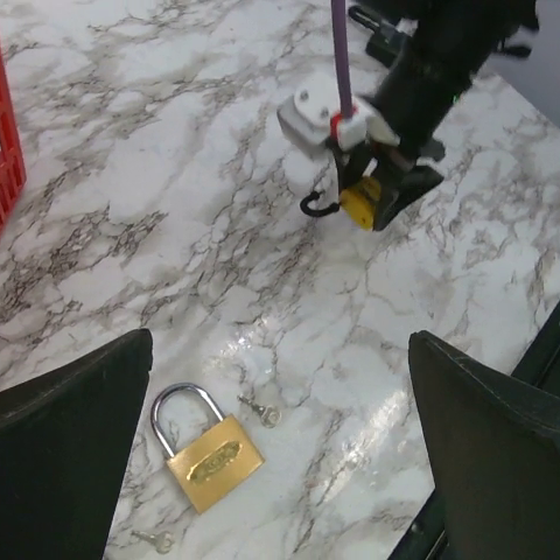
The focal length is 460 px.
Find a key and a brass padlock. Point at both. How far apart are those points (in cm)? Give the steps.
Key: at (270, 417), depth ≈ 41.5 cm
Brass padlock: at (223, 455), depth ≈ 37.7 cm
Difference in the image plane ≈ 4.2 cm
Depth difference = 41.5 − 37.7 = 3.8 cm
Straight-line distance = √(difference in the image plane² + depth difference²) = √(4.2² + 3.8²) = 5.7 cm
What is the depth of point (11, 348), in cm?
38.1
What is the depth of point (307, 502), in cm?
39.6
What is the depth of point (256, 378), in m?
0.425
